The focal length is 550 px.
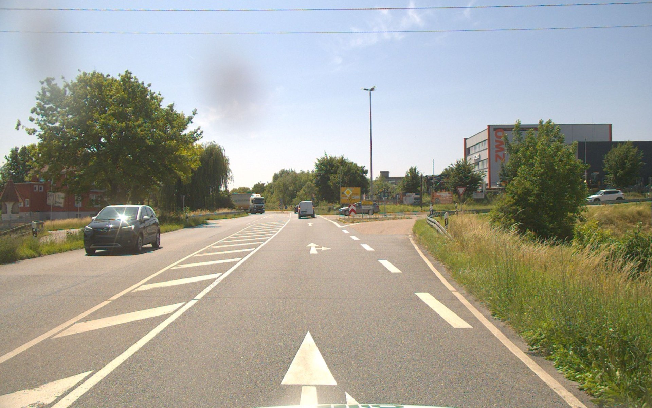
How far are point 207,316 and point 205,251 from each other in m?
11.3

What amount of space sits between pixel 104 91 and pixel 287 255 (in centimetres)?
3100

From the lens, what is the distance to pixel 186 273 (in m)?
12.4

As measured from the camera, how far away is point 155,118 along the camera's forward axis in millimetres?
44580

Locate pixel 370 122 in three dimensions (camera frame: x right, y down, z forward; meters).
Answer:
(4.26, -8.06, 59.75)

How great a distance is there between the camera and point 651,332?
4.00m

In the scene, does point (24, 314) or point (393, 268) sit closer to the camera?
point (24, 314)

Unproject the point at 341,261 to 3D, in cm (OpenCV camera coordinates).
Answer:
(29, 157, 1475)

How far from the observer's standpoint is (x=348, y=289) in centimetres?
1007

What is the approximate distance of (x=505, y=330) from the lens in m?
6.79

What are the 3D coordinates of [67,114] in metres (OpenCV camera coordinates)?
(-22.50, -6.97, 46.66)

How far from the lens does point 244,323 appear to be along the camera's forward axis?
718 cm

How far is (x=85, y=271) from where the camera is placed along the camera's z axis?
12.9 m

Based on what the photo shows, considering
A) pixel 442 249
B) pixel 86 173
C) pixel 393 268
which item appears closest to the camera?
pixel 393 268

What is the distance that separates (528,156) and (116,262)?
36967 millimetres

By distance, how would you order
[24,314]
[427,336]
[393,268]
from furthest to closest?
[393,268] → [24,314] → [427,336]

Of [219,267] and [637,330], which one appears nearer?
[637,330]

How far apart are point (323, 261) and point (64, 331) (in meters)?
8.57

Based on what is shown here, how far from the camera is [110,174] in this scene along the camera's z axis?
4036 centimetres

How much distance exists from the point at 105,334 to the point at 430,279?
22.4ft

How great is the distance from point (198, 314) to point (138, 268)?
252 inches

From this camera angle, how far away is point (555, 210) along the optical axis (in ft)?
149

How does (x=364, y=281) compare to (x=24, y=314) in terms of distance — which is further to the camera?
(x=364, y=281)
